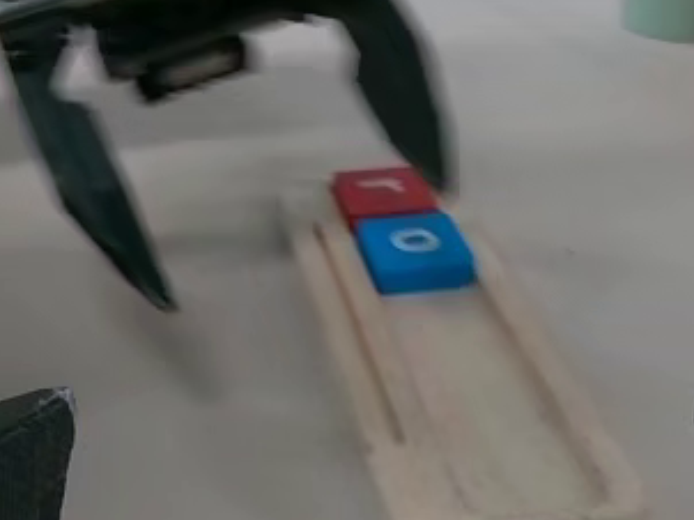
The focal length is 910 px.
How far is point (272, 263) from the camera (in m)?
0.28
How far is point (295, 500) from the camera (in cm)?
20.5
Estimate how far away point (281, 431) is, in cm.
22.2
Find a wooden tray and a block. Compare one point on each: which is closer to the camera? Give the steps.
Wooden tray: at (492, 461), depth ~ 21.1 cm
Block: at (417, 254), depth ~ 27.3 cm
Compare the depths: 21.1 < 27.3
Closer: wooden tray
